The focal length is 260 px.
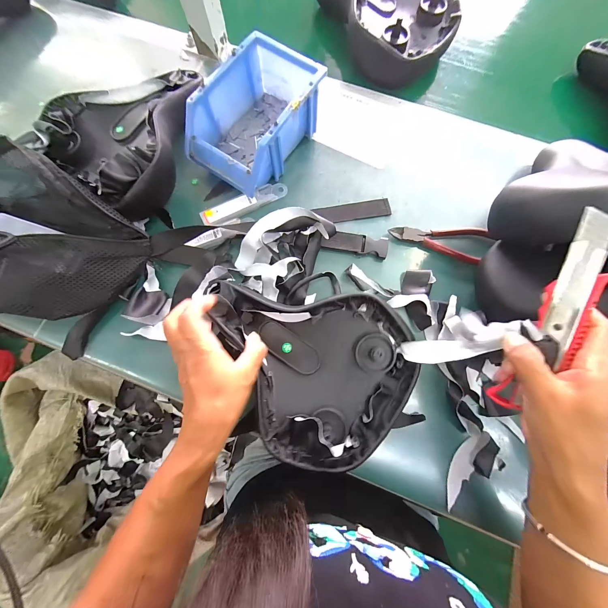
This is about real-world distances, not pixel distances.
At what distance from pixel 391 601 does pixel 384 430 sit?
125mm

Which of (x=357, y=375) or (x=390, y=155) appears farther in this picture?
(x=390, y=155)

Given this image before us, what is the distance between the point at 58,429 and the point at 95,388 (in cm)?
15.8

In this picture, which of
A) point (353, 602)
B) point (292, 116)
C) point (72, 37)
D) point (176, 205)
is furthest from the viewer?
point (72, 37)

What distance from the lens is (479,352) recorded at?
24.4 cm

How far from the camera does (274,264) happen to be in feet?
1.136

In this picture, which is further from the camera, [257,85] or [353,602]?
[257,85]

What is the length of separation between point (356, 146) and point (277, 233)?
0.657 ft

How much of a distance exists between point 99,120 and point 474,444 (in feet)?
2.058

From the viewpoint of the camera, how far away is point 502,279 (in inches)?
11.62

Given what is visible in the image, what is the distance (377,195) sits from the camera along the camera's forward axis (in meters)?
0.378

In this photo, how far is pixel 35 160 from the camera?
27.9 centimetres

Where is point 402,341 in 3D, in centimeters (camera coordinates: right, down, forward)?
(10.1, 3.8, 26.8)

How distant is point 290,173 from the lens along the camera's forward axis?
0.391 meters

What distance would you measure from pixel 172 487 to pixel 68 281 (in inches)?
10.05

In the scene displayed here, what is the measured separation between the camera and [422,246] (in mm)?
357

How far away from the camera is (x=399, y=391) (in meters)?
0.275

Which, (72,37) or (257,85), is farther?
(72,37)

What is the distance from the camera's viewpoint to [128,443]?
662 mm

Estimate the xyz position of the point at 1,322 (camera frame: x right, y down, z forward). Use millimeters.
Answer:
(-393, 23, 340)

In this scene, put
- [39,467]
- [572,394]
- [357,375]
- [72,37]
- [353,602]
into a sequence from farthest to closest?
[39,467]
[72,37]
[357,375]
[572,394]
[353,602]

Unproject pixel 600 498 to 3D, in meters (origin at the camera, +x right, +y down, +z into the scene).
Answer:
(0.220, 0.144, 0.195)

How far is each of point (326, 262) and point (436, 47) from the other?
374 millimetres
